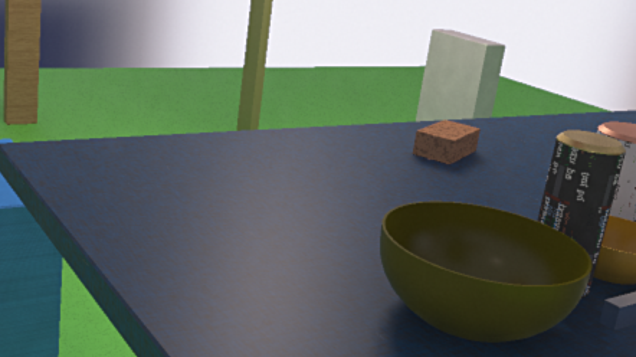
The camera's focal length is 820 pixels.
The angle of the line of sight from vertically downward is 71 degrees.
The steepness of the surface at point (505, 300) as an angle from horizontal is 86 degrees.
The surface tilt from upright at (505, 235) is 10 degrees.
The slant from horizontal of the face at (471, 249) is 60 degrees.
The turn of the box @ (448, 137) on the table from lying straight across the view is 59 degrees.
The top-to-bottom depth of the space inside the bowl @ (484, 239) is 2.3 inches.
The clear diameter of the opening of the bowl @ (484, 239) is 5.9 inches.
